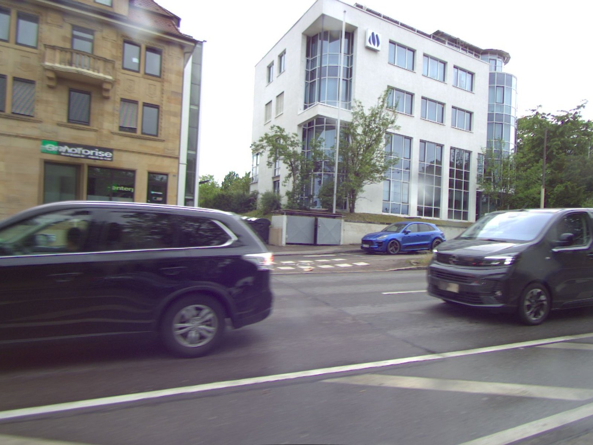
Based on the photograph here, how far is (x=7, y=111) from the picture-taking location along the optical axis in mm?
17710

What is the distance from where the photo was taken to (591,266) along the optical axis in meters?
6.14

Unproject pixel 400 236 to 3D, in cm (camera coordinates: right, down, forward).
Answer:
(500, 66, 1743)

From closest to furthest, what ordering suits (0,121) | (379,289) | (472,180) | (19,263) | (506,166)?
(19,263) < (379,289) < (0,121) < (506,166) < (472,180)

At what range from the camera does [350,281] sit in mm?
8753

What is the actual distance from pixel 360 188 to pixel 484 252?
21.1 meters

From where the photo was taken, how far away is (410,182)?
94.7ft

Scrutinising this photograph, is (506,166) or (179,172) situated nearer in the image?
(179,172)

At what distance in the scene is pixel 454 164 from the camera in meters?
31.3

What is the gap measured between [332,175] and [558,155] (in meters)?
25.7

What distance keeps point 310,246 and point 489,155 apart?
835 inches

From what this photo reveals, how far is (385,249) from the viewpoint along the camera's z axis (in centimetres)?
1725

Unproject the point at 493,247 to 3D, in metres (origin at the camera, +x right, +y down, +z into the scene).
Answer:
(3.11, 0.39, 5.68)

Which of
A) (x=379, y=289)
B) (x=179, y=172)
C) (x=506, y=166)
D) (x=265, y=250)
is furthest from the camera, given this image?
(x=506, y=166)

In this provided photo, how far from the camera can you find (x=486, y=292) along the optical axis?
5609 mm

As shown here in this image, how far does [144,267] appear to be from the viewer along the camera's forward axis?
3833 millimetres

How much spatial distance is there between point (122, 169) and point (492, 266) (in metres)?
23.2

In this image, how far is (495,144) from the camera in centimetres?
3102

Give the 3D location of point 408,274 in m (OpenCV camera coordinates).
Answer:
(3.12, 1.40, 10.09)

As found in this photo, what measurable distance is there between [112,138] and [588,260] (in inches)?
817

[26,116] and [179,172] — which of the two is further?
[179,172]

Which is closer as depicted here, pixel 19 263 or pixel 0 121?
pixel 19 263

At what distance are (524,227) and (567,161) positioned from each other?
3604cm
